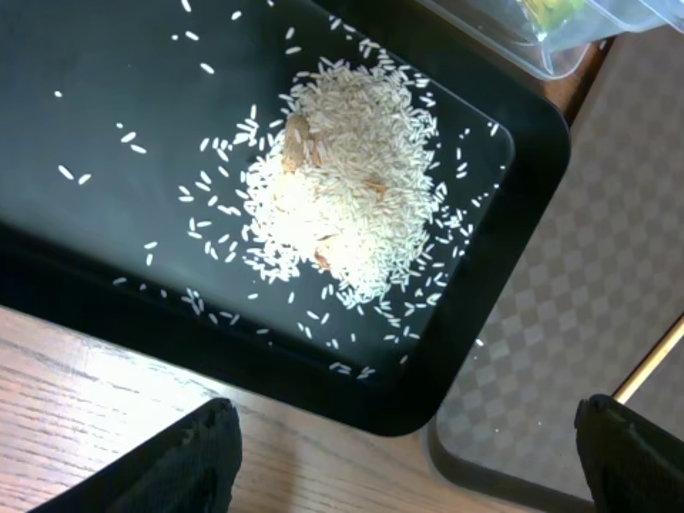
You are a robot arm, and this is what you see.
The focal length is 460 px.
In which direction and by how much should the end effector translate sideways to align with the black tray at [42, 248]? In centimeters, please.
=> Approximately 17 centimeters to the left.
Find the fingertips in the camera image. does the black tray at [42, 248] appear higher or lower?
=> The black tray at [42, 248] is higher in the camera image.
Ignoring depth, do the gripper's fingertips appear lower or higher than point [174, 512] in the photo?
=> The gripper's fingertips are higher in the photo.
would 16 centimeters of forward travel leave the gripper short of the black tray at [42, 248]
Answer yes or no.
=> No
